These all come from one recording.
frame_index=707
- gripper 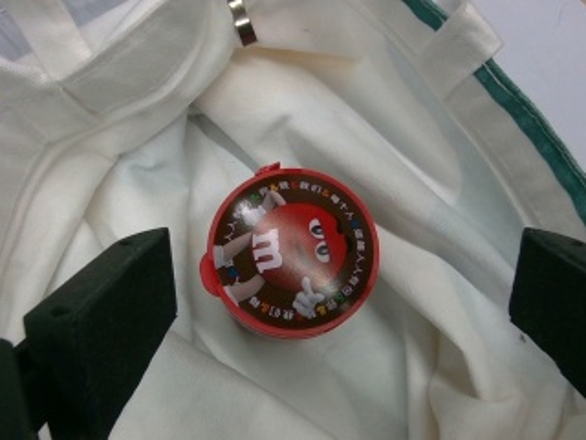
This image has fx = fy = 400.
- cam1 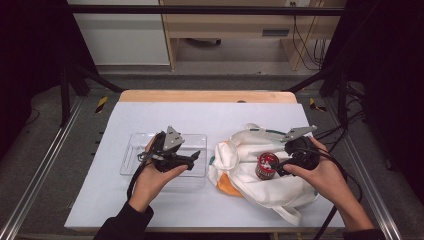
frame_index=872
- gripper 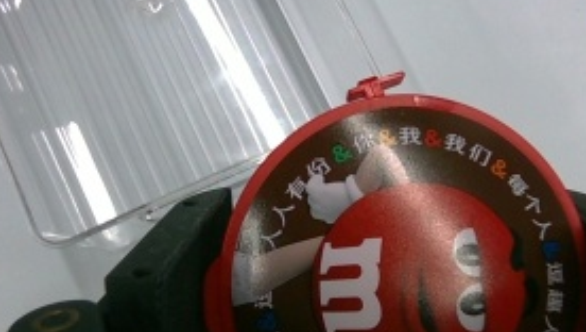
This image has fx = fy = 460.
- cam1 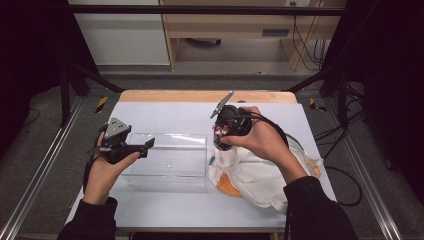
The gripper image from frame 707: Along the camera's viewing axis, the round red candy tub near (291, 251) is 0.144 meters out.
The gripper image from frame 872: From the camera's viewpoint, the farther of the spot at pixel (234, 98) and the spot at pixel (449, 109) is the spot at pixel (234, 98).
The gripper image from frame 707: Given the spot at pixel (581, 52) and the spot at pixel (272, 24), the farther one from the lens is the spot at pixel (581, 52).
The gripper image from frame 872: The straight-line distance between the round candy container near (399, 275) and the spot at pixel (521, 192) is 0.022 meters.
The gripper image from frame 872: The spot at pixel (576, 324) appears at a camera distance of 0.065 meters.
